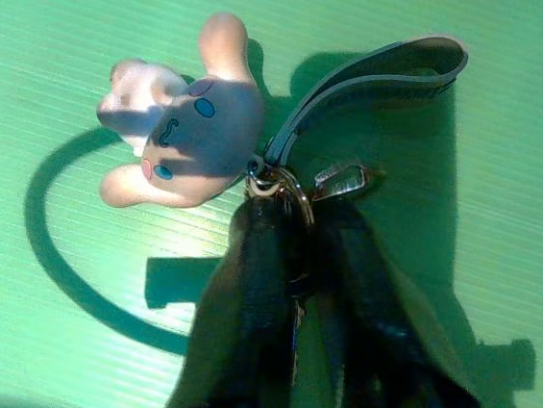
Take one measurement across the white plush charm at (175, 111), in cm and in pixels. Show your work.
Actual span ≈ 4.3 cm
Edges: (97, 116), (262, 106)
Span in pixels = √((262 − 97)² + (116 − 106)²) = 165 px
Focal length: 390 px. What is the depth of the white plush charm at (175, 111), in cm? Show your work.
Distance = focal length × actual span ÷ span in pixels = 390 × 4.3 ÷ 165 = 10.2 cm
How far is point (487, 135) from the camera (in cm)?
10.3
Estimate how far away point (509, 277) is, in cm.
10.1
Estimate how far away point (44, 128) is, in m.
0.102
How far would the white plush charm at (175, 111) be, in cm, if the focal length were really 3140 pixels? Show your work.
Distance = focal length × actual span ÷ span in pixels = 3140 × 4.3 ÷ 165 = 81.8 cm
